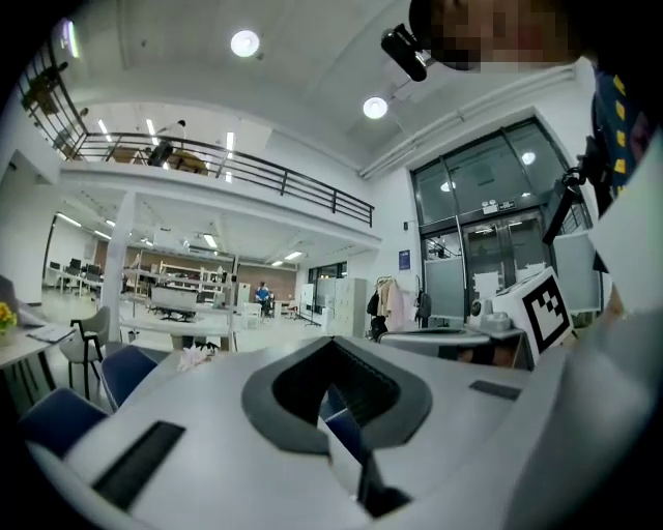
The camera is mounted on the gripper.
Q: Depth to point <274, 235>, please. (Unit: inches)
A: 157.9 in.
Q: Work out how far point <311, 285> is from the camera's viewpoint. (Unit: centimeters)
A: 633.1 cm.
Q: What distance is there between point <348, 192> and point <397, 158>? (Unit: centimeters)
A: 165.3 cm.
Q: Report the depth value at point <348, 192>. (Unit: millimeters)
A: 4173 mm.
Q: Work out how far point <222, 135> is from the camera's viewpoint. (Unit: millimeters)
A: 2869 mm.
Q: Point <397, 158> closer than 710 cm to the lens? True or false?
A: True.
